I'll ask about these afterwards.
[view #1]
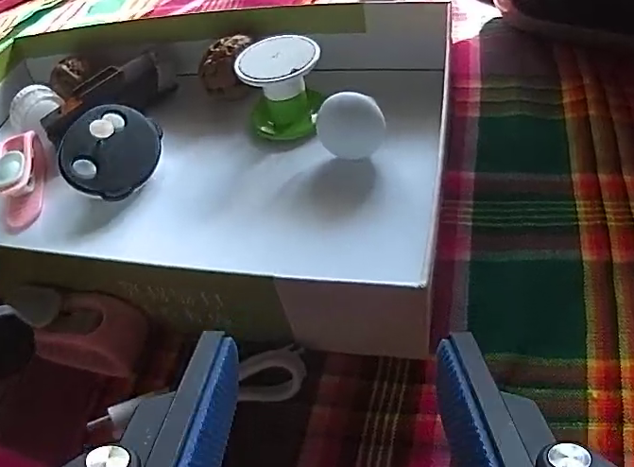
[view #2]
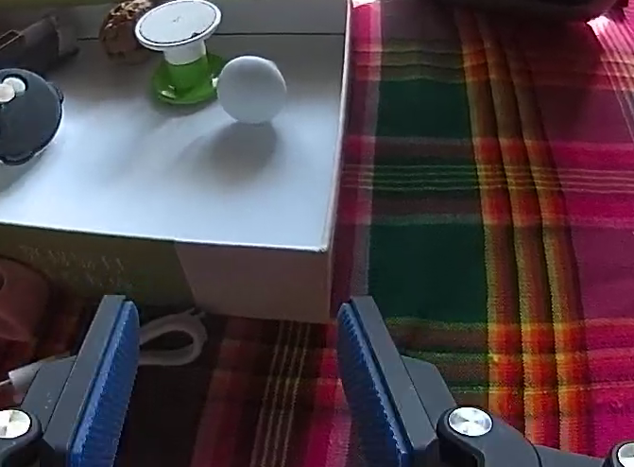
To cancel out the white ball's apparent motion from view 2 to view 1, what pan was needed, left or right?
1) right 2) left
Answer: 1)
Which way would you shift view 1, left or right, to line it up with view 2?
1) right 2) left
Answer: 2)
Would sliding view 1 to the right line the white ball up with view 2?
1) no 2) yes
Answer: 1)
